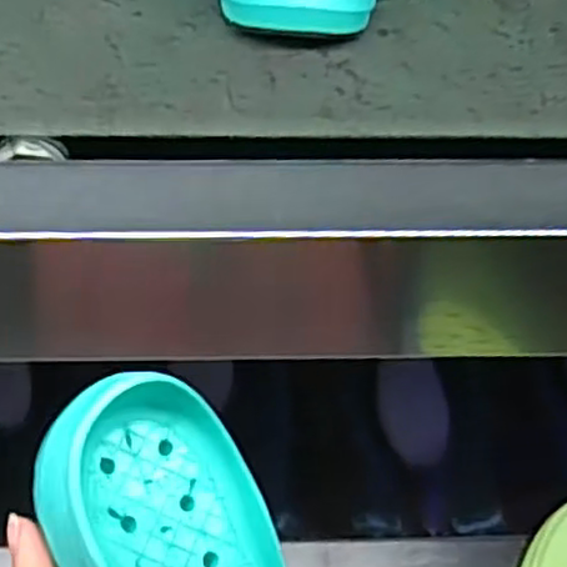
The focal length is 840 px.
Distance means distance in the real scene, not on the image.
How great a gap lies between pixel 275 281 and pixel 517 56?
387 millimetres

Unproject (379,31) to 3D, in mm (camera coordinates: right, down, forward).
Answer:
(45, -120, 418)

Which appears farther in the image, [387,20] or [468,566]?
[468,566]

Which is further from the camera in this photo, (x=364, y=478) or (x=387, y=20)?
(x=364, y=478)

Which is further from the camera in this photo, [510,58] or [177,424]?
[510,58]

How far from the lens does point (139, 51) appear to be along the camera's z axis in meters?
0.394

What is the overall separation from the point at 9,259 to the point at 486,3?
511 millimetres

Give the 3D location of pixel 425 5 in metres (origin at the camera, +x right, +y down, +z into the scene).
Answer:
(0.069, -0.137, 0.433)

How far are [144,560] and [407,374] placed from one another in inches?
21.25

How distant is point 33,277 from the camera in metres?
0.806

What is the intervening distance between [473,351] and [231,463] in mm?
540

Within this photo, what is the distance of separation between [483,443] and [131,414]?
1.883ft

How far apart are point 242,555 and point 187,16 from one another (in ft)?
0.835

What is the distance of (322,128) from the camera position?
14.83 inches

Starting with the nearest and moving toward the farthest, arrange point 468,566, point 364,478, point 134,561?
point 134,561 → point 468,566 → point 364,478

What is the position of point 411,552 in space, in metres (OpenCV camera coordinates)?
(0.105, 0.224, 0.699)

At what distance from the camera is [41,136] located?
359 millimetres

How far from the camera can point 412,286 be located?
0.800 meters

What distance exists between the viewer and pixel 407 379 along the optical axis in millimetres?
800

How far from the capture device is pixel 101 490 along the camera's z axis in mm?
288

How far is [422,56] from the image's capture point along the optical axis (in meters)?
0.410

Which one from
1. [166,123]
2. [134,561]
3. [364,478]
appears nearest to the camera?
[134,561]

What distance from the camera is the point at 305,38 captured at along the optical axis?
409 mm
